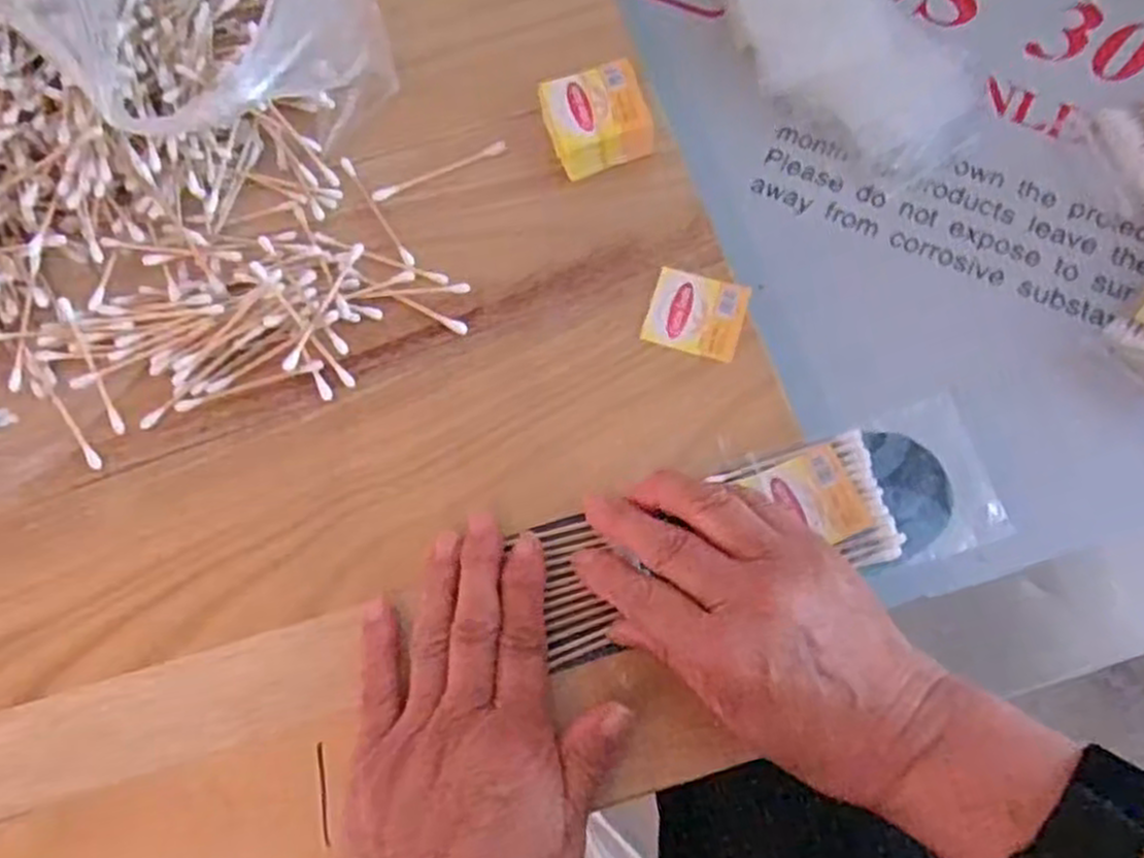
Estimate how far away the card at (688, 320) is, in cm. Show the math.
Opposite edges: (649, 302), (742, 328)
True size ≈ 4.5 cm
Apparent size = sqrt((742 - 649)^2 + (328 - 302)^2) = 97 px
Focal length ≈ 820 px
Distance from the camera = focal length * true size / apparent size = 820 * 4.5 / 97 = 38.0 cm
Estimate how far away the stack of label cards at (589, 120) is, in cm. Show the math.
Opposite edges: (548, 135), (646, 100)
True size ≈ 5.0 cm
Apparent size = sqrt((646 - 548)^2 + (135 - 100)^2) = 104 px
Distance from the camera = focal length * true size / apparent size = 820 * 5.0 / 104 = 39.4 cm
